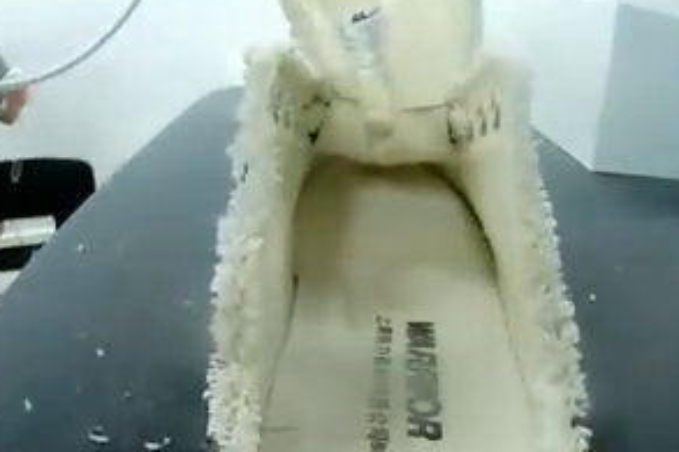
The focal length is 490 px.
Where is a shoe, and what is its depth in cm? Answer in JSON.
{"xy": [397, 383], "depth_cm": 12.6}
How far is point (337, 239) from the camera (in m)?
0.165
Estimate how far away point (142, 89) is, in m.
1.273
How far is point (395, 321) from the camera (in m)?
0.145
